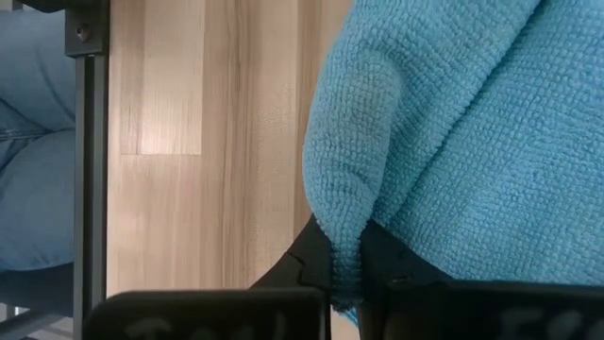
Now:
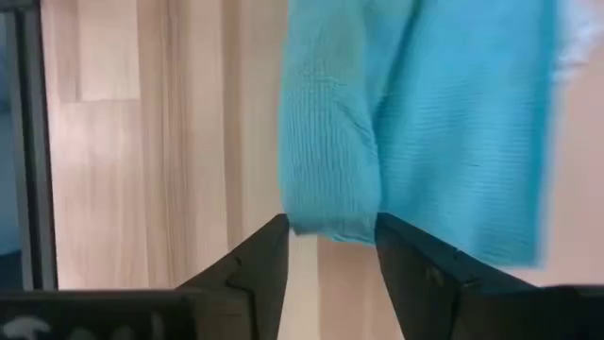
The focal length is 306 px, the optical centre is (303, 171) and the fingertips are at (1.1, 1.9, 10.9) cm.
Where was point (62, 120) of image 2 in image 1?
[120, 168]
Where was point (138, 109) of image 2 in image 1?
[198, 164]
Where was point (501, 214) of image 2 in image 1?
out of view
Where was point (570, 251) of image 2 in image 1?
out of view
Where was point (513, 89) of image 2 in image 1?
out of view
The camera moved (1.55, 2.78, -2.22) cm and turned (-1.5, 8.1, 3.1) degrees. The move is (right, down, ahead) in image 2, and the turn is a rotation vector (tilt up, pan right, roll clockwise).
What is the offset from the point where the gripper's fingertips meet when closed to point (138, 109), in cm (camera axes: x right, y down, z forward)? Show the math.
Match in image 1: (198, 164)
Lens distortion: small
Without the rotation = (198, 164) rotated by (1.5, -8.1, -3.1) degrees = (146, 163)
Parallax in y = 163 - 109 = 54 px
Pixels from centre = 163 - 171 = -8 px
Depth = (focal length * move down - pixels from centre * move ahead) / parallax = (306 * 2.78 - (-8) * (-2.22)) / 54 = (850.68 - 17.76) / 54 = 832.92 / 54 = 15.4 cm
Right of the camera = (x - centre x) * depth / focal length = (138 - 303) * 15.4 / 306 = -8.3 cm
Down from the camera = (y - centre y) * depth / focal length = (109 - 171) * 15.4 / 306 = -3.1 cm
Offset = (right, down, depth) - fingertips = (-8.3, -3.1, 15.4) - (1.1, 1.9, 10.9) = (-9.4, -5.0, 4.5) cm
Would closing now pinch that exact spot? no
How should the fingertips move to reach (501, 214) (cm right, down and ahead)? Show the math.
Match in image 1: out of view, so can't triangulate
Depth: about 11.1 cm
Right of the camera = (x - centre x) * depth / focal length = (501 - 303) * 11.1 / 306 = 7.2 cm
Down from the camera = (y - centre y) * depth / focal length = (214 - 171) * 11.1 / 306 = 1.6 cm
Offset = (right, down, depth) - fingertips = (7.2, 1.6, 11.1) - (1.1, 1.9, 10.9) = (6.1, -0.3, 0.2) cm
Would closing now pinch that exact spot? no
